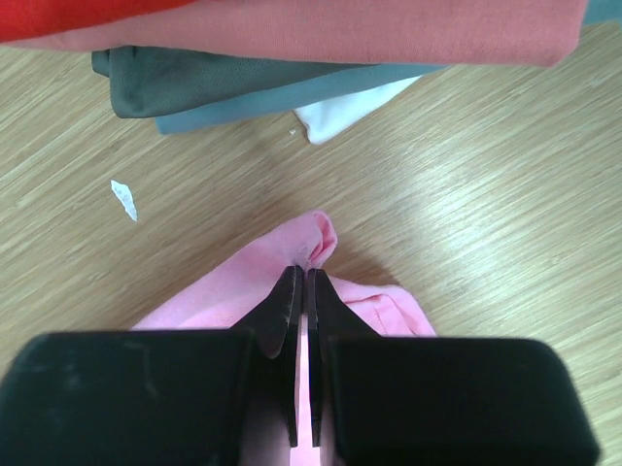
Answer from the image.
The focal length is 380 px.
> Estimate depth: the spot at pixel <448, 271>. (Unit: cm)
Roughly 24.0 centimeters
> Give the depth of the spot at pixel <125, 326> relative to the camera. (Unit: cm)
Roughly 26.1 centimeters
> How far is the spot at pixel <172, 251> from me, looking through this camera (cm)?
Roughly 24.9 centimeters
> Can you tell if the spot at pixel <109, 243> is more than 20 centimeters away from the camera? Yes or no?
Yes
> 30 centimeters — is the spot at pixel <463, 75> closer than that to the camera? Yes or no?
Yes
